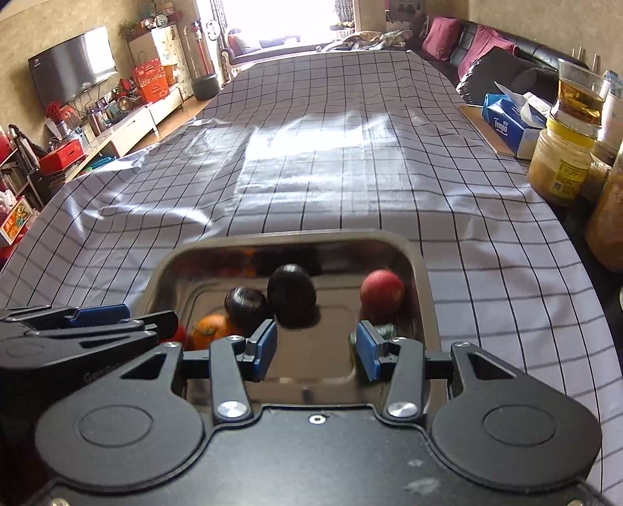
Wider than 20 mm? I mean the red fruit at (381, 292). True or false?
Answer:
true
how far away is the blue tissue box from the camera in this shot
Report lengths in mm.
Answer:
around 385 mm
